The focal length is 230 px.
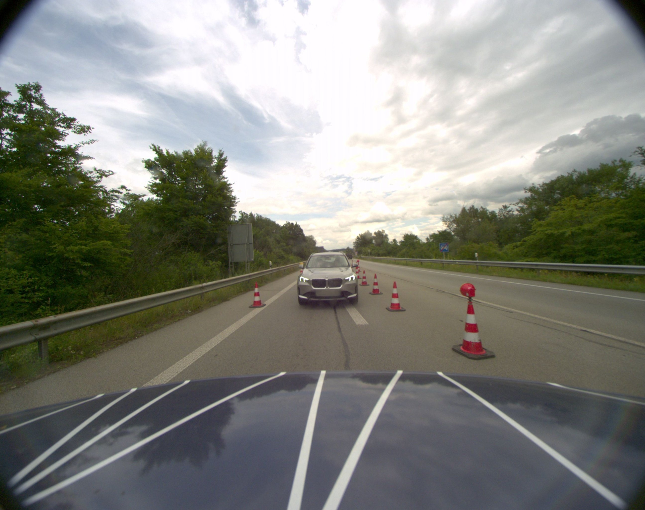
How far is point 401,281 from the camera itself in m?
12.8

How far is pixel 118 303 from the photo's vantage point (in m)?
7.92

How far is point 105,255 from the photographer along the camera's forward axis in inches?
249

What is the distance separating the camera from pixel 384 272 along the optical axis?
18.4 m

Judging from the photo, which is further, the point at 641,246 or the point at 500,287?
the point at 641,246

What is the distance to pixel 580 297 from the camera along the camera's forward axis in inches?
287

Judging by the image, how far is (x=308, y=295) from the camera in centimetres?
628

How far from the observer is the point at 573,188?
51.1 meters

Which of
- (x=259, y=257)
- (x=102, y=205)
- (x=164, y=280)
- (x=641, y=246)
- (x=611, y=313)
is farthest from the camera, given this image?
(x=259, y=257)

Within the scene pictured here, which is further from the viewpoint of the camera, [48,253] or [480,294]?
[480,294]

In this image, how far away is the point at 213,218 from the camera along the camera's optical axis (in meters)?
14.1

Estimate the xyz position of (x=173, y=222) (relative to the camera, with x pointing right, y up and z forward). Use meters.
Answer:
(-8.51, 2.00, 12.83)

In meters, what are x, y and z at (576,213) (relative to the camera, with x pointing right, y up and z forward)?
(14.97, 2.62, 13.40)

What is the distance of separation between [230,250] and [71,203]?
8.41 metres

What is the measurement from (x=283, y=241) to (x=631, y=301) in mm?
43640

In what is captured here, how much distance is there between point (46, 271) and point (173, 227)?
7.61 metres

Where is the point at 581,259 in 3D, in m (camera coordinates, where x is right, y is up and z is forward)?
(14.06, -0.12, 12.34)

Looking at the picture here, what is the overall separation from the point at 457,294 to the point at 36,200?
1308cm

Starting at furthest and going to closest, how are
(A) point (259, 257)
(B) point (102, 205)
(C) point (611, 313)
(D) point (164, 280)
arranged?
(A) point (259, 257) → (D) point (164, 280) → (B) point (102, 205) → (C) point (611, 313)

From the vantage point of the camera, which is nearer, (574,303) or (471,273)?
(574,303)

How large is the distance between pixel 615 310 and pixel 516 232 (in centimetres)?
5817

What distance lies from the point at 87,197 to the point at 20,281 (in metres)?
2.58

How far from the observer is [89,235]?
6.39 meters
